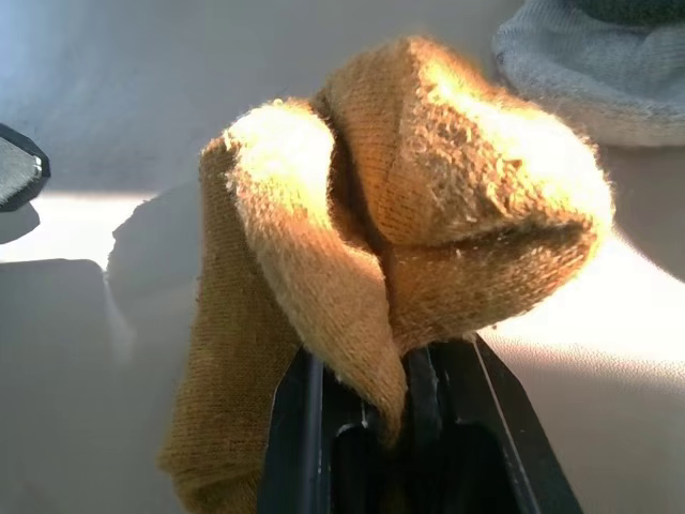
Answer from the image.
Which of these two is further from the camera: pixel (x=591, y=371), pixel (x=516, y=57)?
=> pixel (x=516, y=57)
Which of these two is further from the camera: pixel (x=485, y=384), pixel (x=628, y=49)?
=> pixel (x=628, y=49)
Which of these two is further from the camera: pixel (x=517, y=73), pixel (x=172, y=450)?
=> pixel (x=517, y=73)
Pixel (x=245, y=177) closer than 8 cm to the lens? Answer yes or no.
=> yes
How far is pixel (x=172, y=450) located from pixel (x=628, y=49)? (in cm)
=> 14.9 cm
